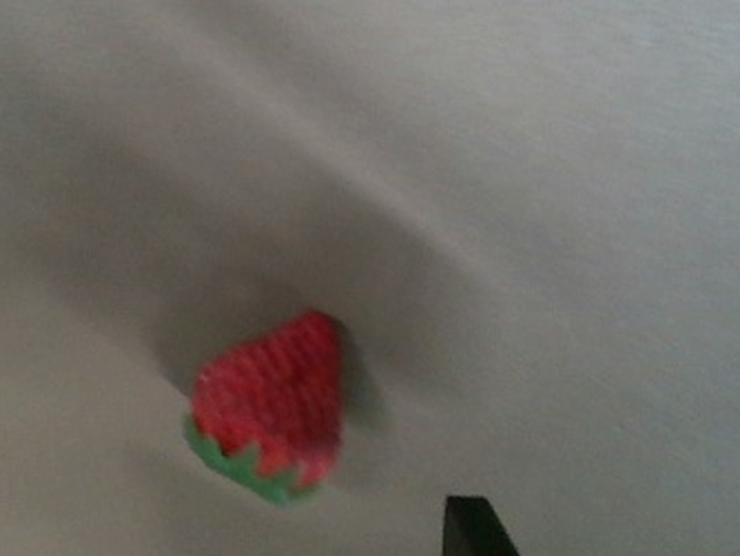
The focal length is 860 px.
Looking at the picture, what's the actual width of the small red strawberry at x=266, y=404? 3.0 centimeters
Estimate depth: the small red strawberry at x=266, y=404. 16.2 centimeters
